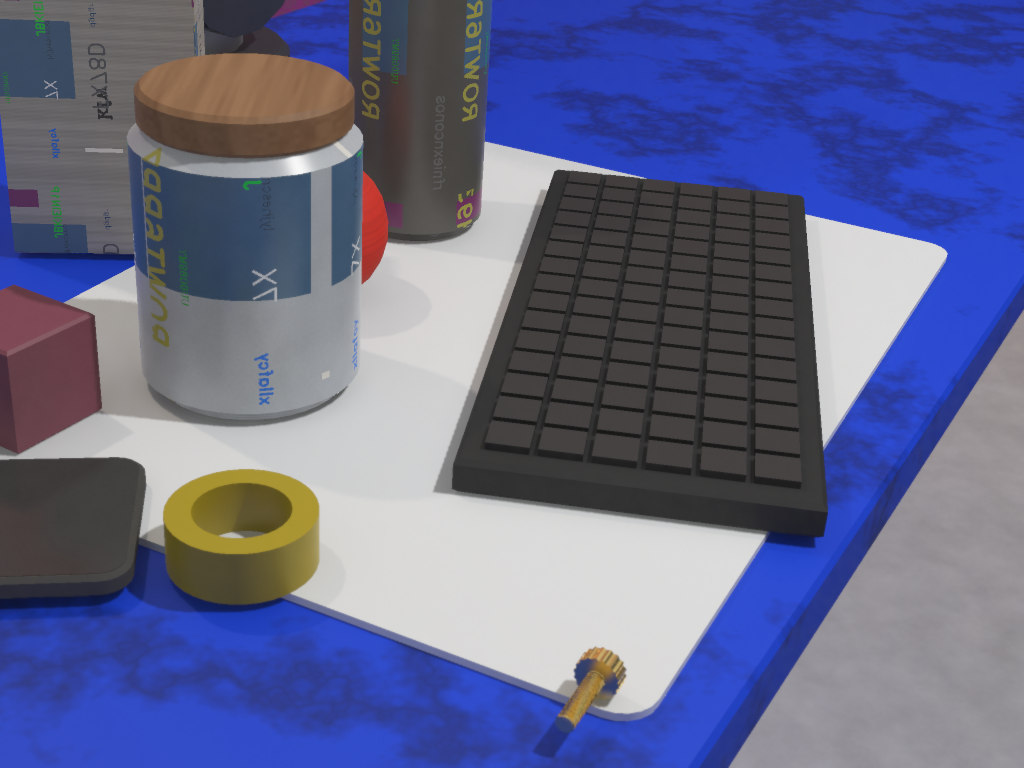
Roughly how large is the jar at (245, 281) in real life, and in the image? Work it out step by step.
True size ≈ 13.8 cm
Endpoints: (245, 53), (245, 419)
Size in the image = 419 - 53 = 366 px
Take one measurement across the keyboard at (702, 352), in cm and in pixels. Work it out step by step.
True size ≈ 12.8 cm
Endpoints: (501, 326), (816, 367)
Size in the image = √((816 - 501)² + (367 - 326)²) = 318 px
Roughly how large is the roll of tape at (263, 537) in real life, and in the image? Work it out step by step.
True size ≈ 4.8 cm
Endpoints: (164, 537), (319, 537)
Size in the image = 319 - 164 = 155 px
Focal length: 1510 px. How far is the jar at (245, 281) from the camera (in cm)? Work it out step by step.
Distance = focal length · true size / size in the image = 1510 · 13.8 / 366 = 56.9 cm
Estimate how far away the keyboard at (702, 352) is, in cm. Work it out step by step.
Distance = focal length · true size / size in the image = 1510 · 12.8 / 318 = 60.8 cm
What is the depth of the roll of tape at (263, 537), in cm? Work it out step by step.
Distance = focal length · true size / size in the image = 1510 · 4.8 / 155 = 46.8 cm
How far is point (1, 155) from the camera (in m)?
0.80
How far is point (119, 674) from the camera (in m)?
0.44
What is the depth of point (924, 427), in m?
0.60
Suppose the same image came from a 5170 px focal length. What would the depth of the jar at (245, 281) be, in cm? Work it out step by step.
Distance = focal length · true size / size in the image = 5170 · 13.8 / 366 = 194.9 cm
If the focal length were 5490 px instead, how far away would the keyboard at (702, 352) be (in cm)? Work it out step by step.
Distance = focal length · true size / size in the image = 5490 · 12.8 / 318 = 221.0 cm
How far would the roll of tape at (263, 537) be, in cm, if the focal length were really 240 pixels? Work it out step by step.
Distance = focal length · true size / size in the image = 240 · 4.8 / 155 = 7.4 cm
